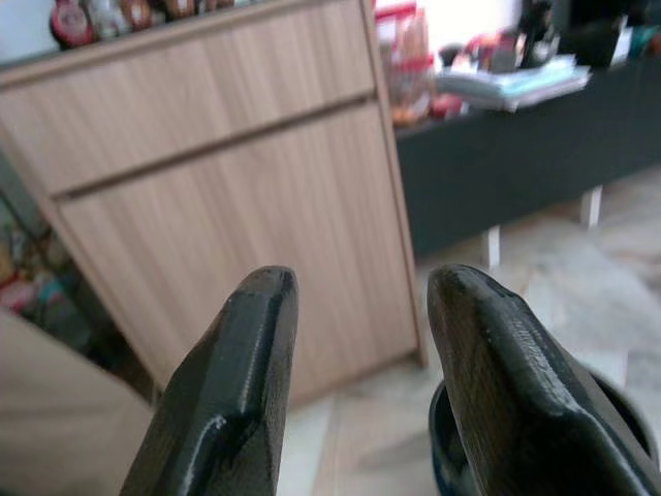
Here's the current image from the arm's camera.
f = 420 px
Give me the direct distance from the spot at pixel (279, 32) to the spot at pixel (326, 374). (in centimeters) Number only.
72.4
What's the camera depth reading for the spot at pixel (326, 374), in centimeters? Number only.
99.2
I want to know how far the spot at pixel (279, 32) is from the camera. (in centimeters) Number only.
64.4
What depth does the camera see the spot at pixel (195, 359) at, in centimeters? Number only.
6.5
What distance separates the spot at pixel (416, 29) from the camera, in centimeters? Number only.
97.7
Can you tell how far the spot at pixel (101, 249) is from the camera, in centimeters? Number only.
70.4
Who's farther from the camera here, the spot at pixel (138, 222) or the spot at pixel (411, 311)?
spot at pixel (411, 311)
